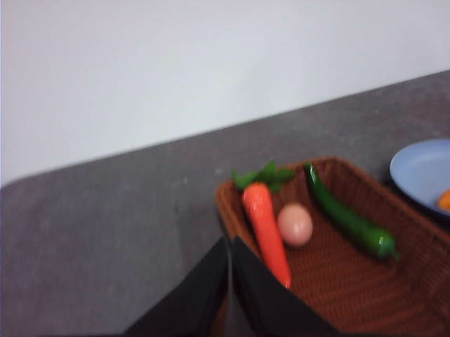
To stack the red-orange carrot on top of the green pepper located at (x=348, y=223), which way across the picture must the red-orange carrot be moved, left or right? right
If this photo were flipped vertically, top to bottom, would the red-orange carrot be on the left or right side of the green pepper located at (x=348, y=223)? left
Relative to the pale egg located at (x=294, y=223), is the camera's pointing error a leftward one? yes
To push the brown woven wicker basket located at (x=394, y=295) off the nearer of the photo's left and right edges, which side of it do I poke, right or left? left
